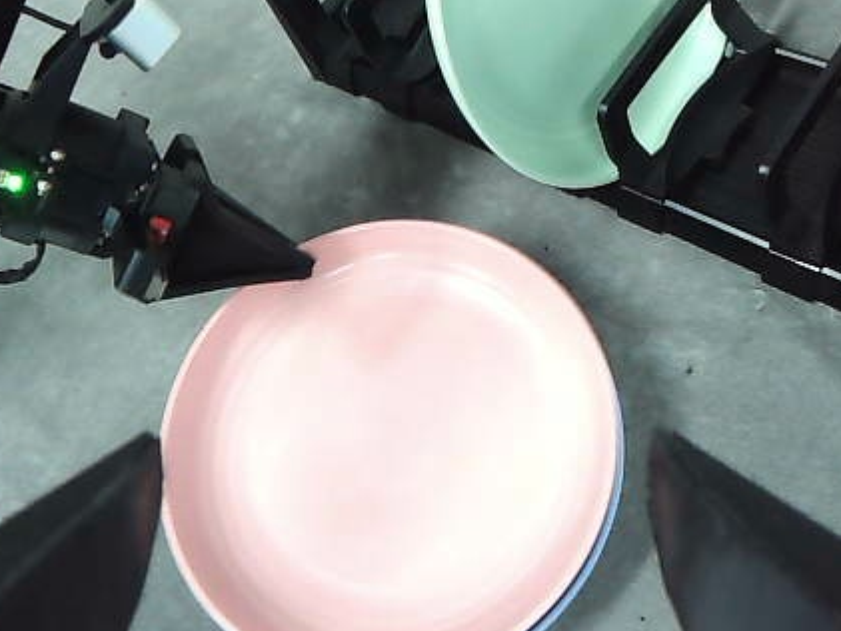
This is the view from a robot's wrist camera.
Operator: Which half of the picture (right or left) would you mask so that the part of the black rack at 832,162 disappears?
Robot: right
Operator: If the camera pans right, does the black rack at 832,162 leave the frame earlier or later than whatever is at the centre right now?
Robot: later
